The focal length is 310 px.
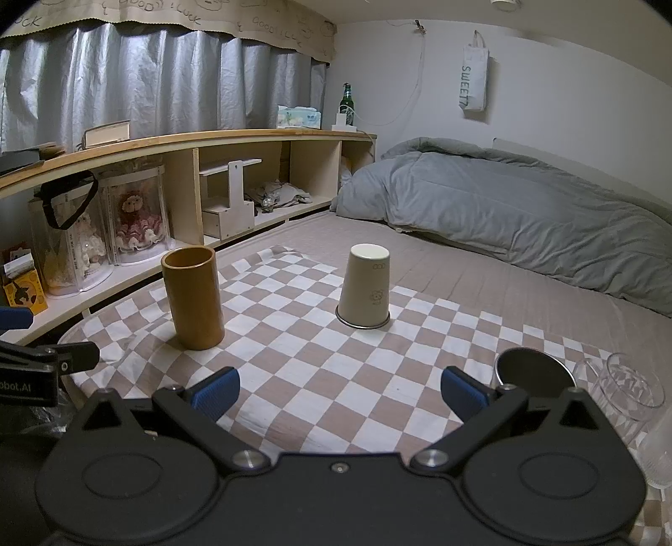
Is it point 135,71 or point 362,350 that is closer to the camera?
point 362,350

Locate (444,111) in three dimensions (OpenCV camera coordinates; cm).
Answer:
(46.1, -81.6, 121.0)

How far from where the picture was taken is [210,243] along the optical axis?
745mm

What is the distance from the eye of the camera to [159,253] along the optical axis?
2.190 feet

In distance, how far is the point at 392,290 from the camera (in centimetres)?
55.2

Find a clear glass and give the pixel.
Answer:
(630, 387)

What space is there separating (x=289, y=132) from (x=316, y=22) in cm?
87.6

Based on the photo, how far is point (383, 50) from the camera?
119.7 centimetres

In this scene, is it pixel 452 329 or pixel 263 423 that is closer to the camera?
pixel 263 423

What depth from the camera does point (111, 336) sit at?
1.301ft

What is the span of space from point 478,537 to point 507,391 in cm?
5.7

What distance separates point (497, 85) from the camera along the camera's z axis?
40.86 inches

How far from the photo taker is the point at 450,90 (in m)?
1.15

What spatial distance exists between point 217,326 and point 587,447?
1.306 feet

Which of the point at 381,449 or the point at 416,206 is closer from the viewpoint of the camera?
the point at 381,449

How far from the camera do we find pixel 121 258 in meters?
0.61

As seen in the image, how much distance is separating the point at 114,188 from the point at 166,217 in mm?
158

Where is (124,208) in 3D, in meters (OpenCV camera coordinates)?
(-0.542, -0.203, 0.614)
